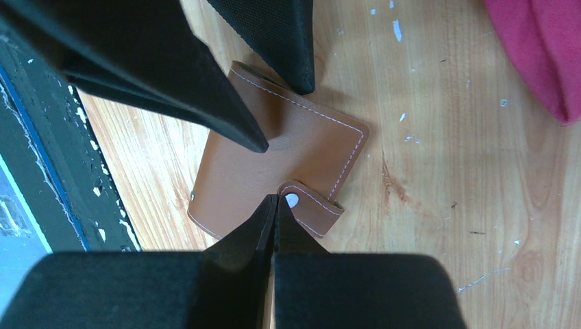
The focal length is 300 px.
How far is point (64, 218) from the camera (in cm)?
26.3
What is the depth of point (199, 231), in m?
0.214
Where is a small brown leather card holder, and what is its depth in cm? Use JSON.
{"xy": [317, 138], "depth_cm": 14.3}
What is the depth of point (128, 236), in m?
0.245
